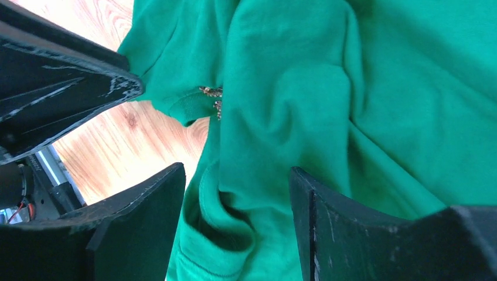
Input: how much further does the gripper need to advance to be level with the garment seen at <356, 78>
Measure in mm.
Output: 31 millimetres
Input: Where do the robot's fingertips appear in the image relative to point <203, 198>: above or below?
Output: above
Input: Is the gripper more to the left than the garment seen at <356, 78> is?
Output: yes
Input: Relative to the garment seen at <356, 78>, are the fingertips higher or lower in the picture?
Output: lower
